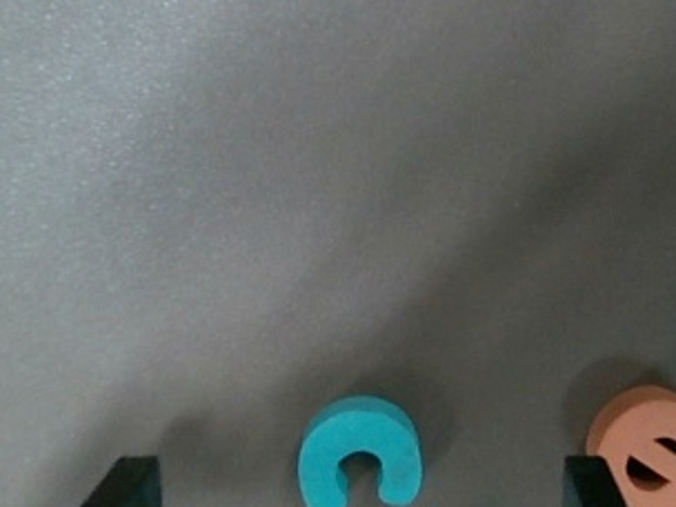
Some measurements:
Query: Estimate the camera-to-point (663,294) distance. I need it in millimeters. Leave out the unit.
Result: 174
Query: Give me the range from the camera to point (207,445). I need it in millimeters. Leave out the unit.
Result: 179
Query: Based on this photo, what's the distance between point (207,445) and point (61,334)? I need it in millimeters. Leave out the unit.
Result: 36
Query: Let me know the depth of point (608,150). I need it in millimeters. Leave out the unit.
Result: 167
